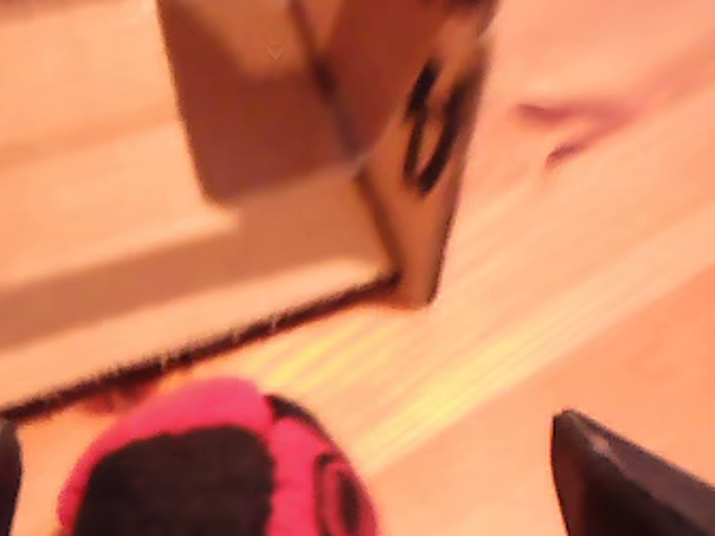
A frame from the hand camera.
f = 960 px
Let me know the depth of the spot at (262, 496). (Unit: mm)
142 millimetres
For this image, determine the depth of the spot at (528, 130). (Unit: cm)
28 centimetres
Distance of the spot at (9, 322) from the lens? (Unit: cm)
20 centimetres
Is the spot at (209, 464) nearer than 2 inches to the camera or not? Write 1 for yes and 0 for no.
0
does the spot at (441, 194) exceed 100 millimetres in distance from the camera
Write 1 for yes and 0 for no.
1
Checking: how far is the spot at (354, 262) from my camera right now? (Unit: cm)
23 centimetres
